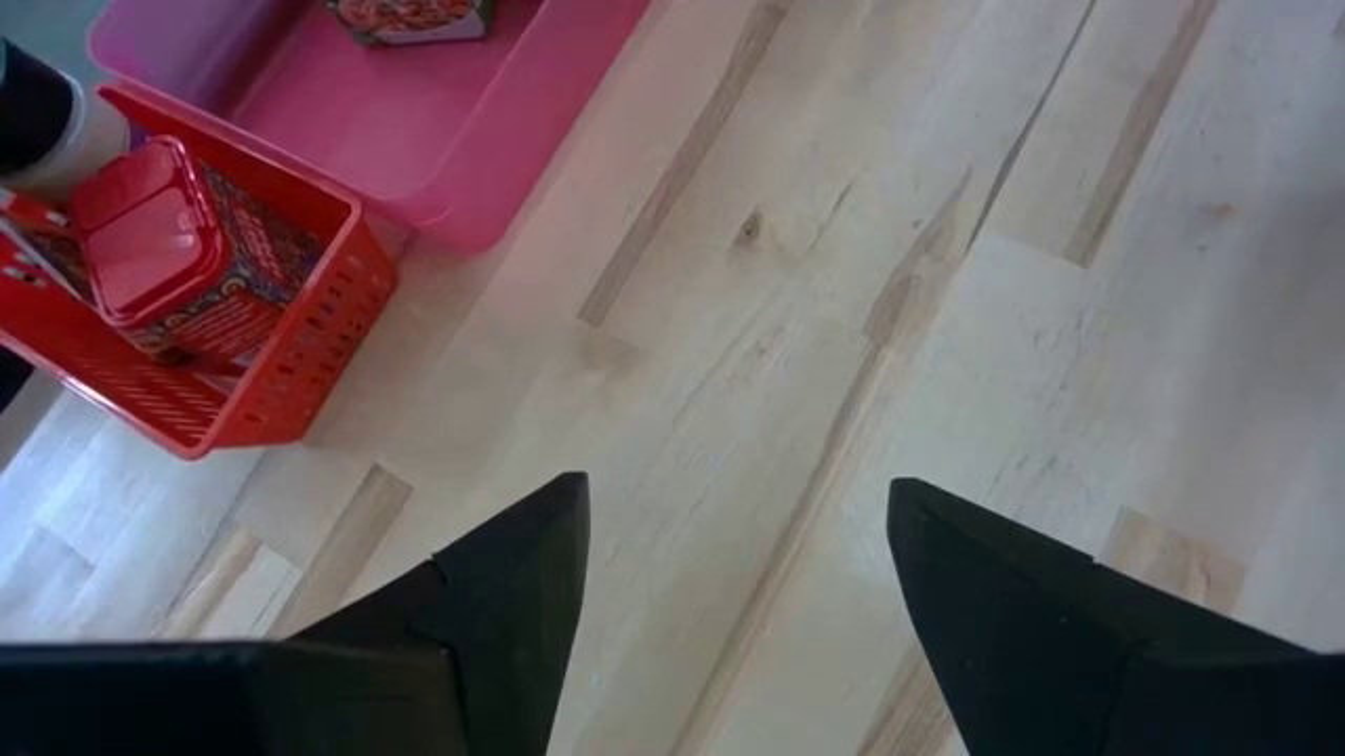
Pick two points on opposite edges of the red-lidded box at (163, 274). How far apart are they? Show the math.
Real size: about 6.7 cm
Opposite edges: (124, 332), (228, 182)
Size in the image = sqrt((228 - 124)^2 + (332 - 182)^2) = 183 px
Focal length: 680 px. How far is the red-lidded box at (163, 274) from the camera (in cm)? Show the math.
Depth = focal length * real size / size in the image = 680 * 6.7 / 183 = 24.9 cm
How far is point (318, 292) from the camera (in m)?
0.256
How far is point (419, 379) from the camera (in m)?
0.296
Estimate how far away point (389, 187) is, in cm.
32.3
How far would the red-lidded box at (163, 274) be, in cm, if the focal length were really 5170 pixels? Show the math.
Depth = focal length * real size / size in the image = 5170 * 6.7 / 183 = 189.3 cm
